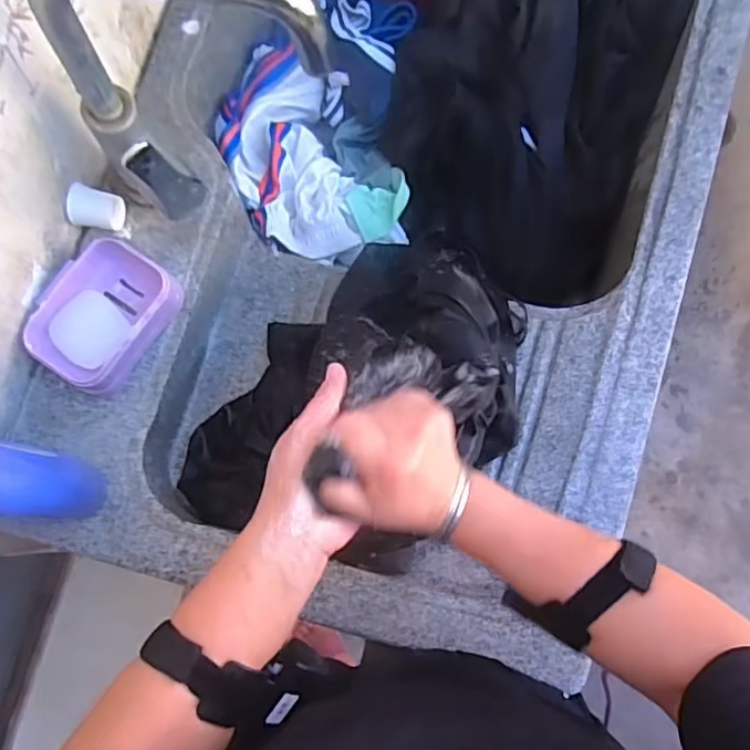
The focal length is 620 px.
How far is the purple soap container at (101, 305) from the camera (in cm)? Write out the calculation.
Endpoints: (146, 256), (54, 374)
Physical size ≈ 13.2 cm
Size in the image = sqrt((146 - 54)^2 + (374 - 256)^2) = 150 px
Distance from the camera = focal length * physical size / size in the image = 620 * 13.2 / 150 = 54.6 cm
